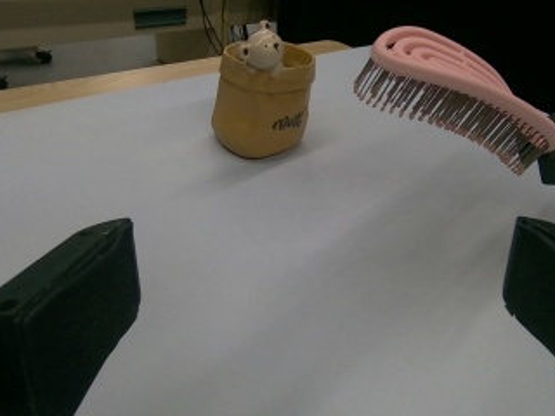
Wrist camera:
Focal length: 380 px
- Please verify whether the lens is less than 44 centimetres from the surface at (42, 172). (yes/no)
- yes
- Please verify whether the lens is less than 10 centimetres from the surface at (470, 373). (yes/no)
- no
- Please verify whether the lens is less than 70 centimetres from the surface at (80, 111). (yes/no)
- yes
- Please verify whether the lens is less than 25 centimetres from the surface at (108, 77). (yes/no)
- no
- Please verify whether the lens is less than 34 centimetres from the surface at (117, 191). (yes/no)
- yes
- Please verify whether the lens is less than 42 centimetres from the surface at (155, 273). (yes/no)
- yes
